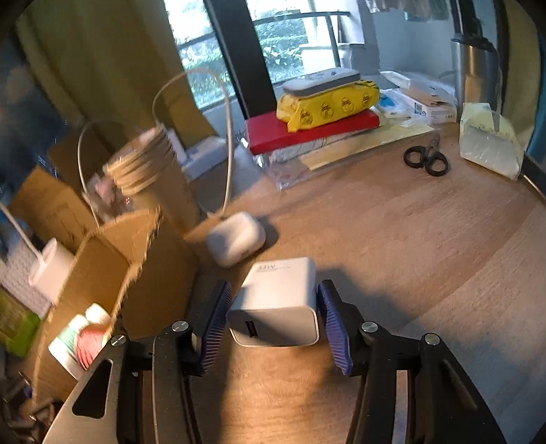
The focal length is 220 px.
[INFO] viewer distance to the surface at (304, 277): 114 mm
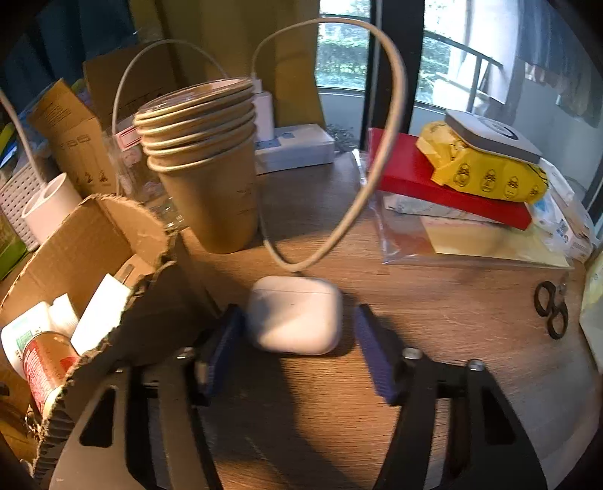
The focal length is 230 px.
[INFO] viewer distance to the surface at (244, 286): 150 mm
